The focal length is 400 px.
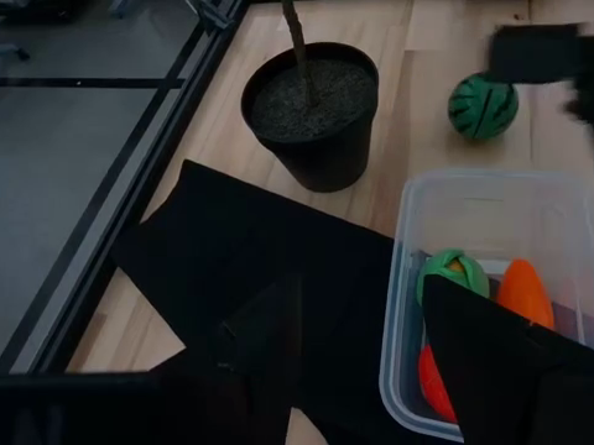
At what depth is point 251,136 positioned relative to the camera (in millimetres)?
482

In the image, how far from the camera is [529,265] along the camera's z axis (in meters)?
0.25

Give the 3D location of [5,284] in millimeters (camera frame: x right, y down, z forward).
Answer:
(-1147, 247, 1659)

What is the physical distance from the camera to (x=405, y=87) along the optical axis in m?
0.47

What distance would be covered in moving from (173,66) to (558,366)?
239.2 cm

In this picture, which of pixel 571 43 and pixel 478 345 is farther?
pixel 571 43

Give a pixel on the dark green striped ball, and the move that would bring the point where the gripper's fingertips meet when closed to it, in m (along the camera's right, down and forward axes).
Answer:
[483, 105], offset (0.152, -0.128, 0.247)

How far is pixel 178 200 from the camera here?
0.45 metres

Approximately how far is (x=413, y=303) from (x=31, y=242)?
1.88 m

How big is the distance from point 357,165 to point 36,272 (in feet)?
5.54

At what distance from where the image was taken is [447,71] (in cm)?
46.1

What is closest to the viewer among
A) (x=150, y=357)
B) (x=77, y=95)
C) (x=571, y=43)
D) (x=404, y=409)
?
(x=571, y=43)

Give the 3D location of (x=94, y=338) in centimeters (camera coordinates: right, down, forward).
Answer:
(-19.1, 11.0, 39.3)

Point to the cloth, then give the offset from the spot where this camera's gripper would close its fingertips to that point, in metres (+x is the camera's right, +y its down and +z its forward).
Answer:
[264, 247], offset (-0.050, 0.004, 0.282)

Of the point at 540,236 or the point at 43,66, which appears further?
the point at 43,66

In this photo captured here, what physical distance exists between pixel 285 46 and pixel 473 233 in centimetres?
37.8

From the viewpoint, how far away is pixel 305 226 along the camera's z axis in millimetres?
389

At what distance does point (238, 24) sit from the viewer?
60.7 cm

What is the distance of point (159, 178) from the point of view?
47.7cm
